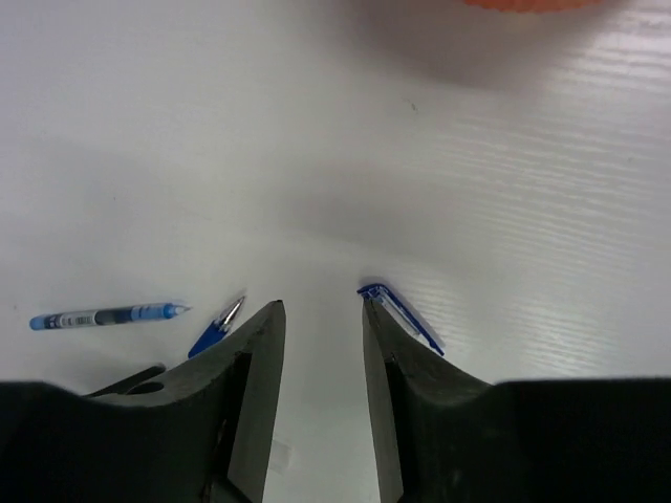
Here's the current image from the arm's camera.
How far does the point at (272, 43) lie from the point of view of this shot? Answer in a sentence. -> The range from the camera to the point at (272, 43) is 18.2 cm.
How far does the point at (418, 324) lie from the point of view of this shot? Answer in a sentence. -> The range from the camera to the point at (418, 324) is 20.0 cm.
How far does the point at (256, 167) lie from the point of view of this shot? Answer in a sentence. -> The range from the camera to the point at (256, 167) is 20.1 cm.
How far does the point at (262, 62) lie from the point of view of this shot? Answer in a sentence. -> The range from the camera to the point at (262, 62) is 18.5 cm.
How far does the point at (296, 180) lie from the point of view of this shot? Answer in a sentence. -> The range from the camera to the point at (296, 180) is 19.7 cm.
